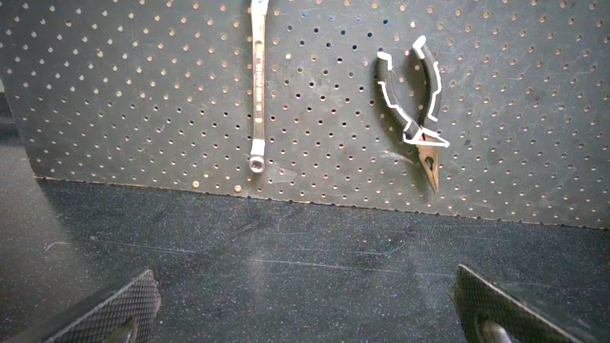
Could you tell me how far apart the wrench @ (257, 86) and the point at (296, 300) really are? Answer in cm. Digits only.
21
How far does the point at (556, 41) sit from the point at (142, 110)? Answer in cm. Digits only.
42
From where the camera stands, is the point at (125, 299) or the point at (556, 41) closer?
point at (125, 299)
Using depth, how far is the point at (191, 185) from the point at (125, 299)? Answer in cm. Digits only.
31
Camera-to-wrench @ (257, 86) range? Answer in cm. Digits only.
32
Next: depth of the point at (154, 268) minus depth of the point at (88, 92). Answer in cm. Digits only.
-5
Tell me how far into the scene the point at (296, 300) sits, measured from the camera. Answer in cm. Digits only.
27
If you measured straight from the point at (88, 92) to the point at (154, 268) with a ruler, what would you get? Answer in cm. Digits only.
21
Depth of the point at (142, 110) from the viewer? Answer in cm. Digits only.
34
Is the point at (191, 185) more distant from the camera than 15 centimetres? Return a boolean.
true
